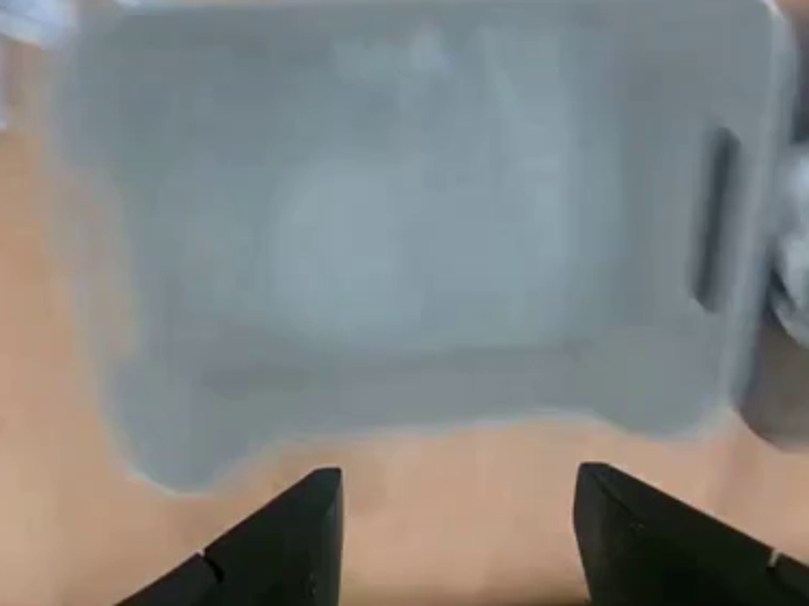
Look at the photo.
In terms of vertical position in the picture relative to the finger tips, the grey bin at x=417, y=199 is further up.
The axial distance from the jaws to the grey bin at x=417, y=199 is 17.7cm.
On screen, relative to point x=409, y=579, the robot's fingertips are higher.
